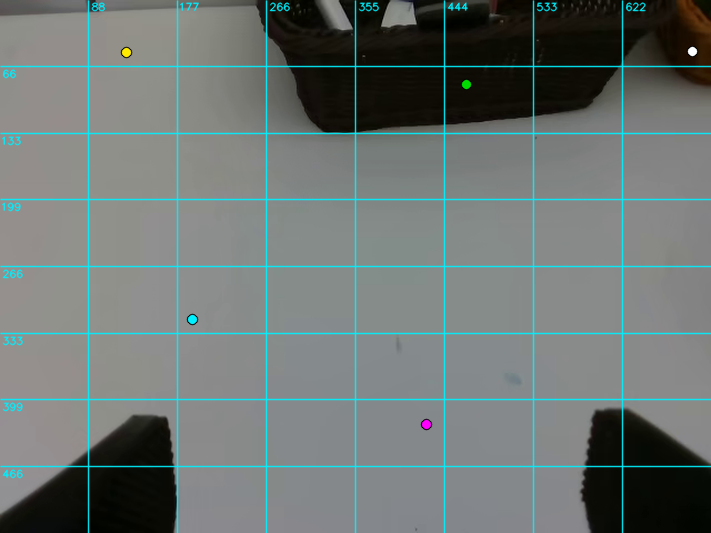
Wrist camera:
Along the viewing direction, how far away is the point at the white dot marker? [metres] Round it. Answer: 0.51 m.
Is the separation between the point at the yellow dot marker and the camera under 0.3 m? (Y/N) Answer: N.
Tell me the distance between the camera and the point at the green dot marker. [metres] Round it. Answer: 0.47 m.
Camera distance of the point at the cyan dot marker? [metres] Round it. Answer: 0.41 m.
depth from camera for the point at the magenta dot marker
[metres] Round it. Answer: 0.38 m.
